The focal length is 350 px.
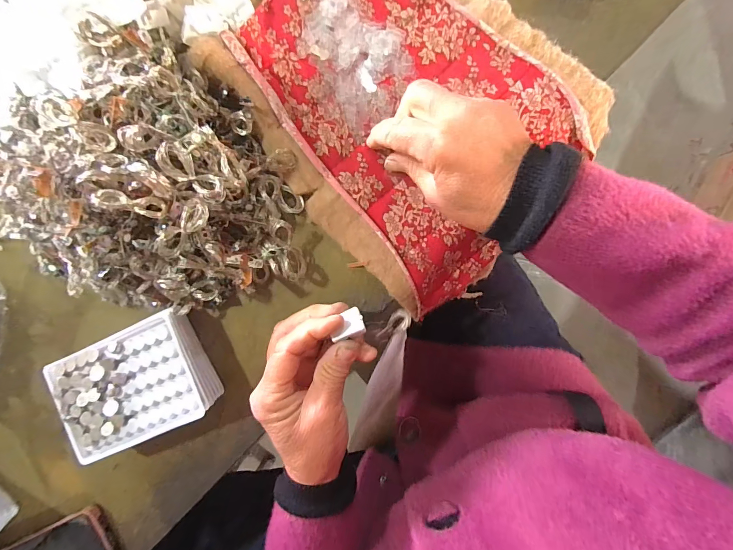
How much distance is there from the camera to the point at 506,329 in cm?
41.3

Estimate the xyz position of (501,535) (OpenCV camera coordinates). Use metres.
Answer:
(0.089, 0.172, 0.231)

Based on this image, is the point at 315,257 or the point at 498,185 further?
the point at 315,257

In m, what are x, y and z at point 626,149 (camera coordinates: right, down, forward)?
(0.720, -0.347, 0.965)

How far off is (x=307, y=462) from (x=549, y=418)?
0.247 meters

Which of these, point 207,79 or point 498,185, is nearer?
point 498,185

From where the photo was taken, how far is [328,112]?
308 mm

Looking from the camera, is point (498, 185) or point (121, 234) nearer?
point (498, 185)

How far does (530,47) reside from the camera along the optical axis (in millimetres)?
284

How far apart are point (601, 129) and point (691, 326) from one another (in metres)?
0.174

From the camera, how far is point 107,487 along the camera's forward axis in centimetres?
35.1

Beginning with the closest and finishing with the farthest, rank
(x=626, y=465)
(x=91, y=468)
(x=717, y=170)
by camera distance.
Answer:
(x=626, y=465) < (x=91, y=468) < (x=717, y=170)

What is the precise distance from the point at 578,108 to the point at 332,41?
0.213 m

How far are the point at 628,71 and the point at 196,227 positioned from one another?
1.149 meters

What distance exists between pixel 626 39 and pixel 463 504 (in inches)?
15.60

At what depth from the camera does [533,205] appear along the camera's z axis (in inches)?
8.72

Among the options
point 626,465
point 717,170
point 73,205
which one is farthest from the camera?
point 717,170

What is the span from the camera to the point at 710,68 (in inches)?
36.28

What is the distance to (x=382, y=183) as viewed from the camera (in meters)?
0.305

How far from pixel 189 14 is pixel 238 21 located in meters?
0.037

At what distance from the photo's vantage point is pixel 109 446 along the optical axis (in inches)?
12.12

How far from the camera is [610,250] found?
218 millimetres

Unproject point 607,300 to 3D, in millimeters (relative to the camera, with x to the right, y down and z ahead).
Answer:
(170, 18, 247)
